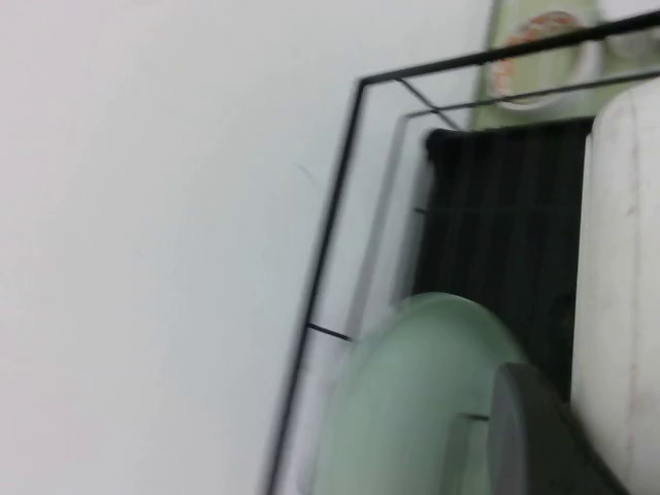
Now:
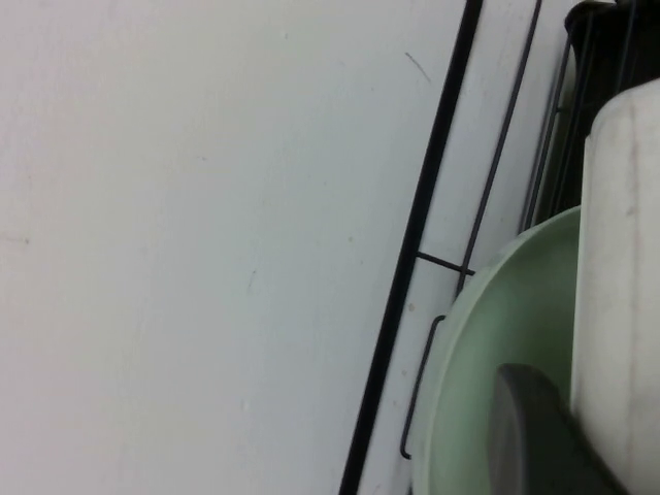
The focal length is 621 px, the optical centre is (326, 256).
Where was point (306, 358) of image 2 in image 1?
[212, 402]
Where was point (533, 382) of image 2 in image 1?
on the gripper
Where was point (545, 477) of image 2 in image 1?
on the gripper
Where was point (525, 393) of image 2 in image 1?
on the gripper
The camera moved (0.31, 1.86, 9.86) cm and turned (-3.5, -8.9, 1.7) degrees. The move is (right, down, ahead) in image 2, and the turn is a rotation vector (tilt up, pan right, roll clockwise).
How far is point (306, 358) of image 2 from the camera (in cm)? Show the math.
Match in image 1: (212, 402)
Lens distortion: small
Without the rotation = (212, 402) rotated by (3.5, 8.9, -1.7) degrees = (314, 362)
Disparity in x = 314 - 306 = 8 px, too small to triangulate
Depth ≈ 34.6 cm
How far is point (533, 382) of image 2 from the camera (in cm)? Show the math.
Match in image 1: it moves with the camera, so can't triangulate
Depth ≈ 10.3 cm
